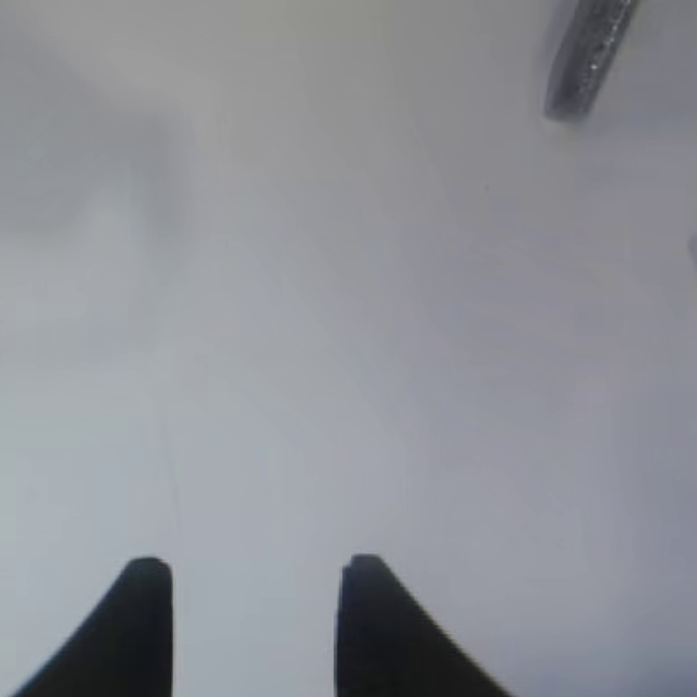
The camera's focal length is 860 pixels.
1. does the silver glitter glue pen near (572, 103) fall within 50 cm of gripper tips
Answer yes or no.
Yes
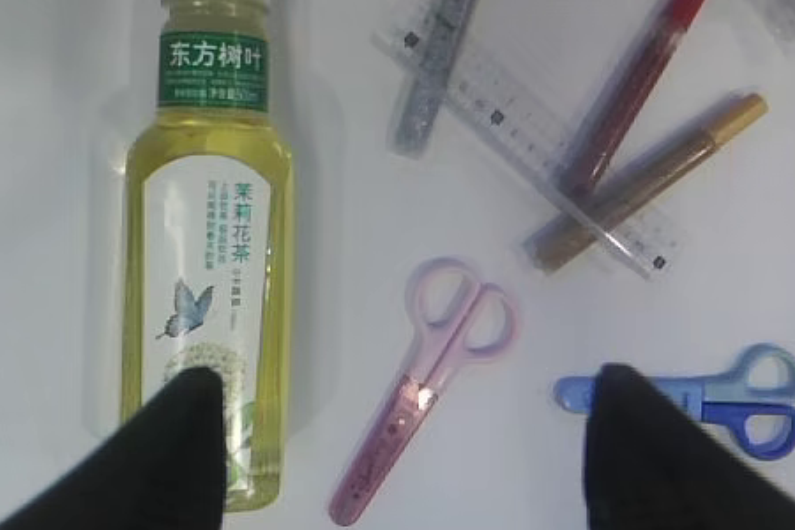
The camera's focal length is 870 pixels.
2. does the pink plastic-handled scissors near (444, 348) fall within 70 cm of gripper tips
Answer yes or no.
Yes
